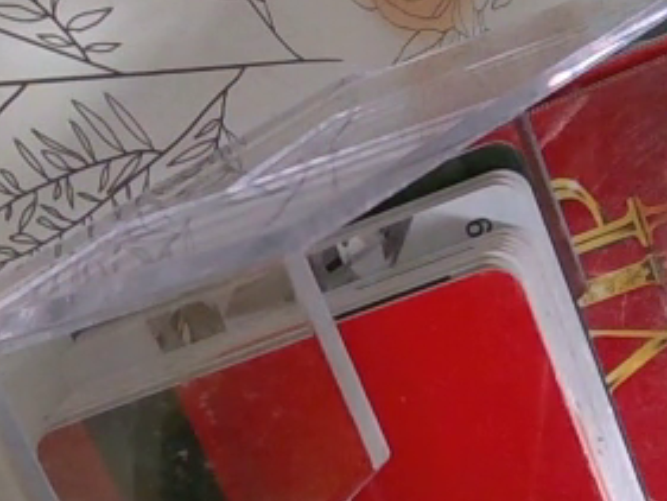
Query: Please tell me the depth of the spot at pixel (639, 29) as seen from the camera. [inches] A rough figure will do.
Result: 4 inches
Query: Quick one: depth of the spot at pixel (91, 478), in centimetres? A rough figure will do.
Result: 9 centimetres
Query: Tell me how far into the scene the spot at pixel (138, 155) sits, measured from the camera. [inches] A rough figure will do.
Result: 5 inches
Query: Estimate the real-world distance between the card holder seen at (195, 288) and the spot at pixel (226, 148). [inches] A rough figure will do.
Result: 2 inches
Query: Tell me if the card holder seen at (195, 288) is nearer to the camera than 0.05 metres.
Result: No
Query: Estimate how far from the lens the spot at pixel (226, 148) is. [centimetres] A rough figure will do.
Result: 14 centimetres
